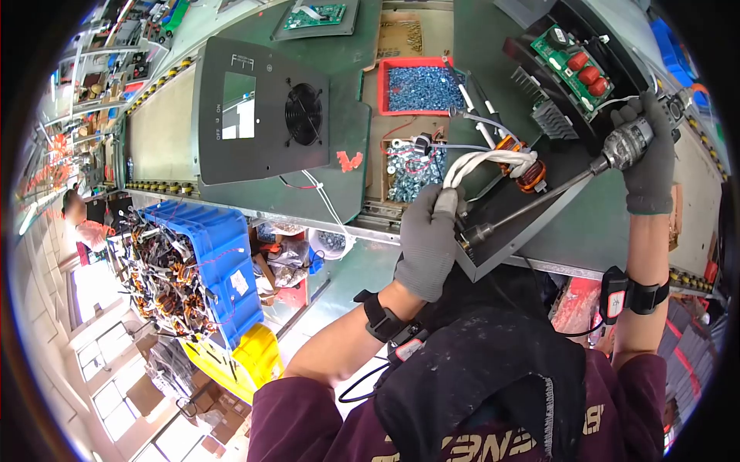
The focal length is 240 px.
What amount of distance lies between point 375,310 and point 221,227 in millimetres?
516

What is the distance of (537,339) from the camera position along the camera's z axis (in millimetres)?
181

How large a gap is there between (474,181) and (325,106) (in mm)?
324

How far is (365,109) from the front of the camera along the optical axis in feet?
1.36

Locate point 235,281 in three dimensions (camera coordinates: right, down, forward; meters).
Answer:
(-0.416, 0.135, 0.604)

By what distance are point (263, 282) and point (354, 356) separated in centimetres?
103.4

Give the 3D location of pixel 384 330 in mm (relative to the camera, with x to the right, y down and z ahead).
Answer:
(9, 104, 246)

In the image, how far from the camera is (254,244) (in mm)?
1081

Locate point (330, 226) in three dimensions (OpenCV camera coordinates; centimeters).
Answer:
(-10.2, -2.0, 52.2)

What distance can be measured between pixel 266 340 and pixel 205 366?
24.86 inches

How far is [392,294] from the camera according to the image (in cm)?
24.9

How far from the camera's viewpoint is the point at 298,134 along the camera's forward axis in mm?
352

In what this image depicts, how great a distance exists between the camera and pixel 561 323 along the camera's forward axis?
45.7cm

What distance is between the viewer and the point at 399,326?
24.8 centimetres

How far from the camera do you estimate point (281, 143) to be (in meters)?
0.32

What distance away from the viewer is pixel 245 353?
0.63 metres
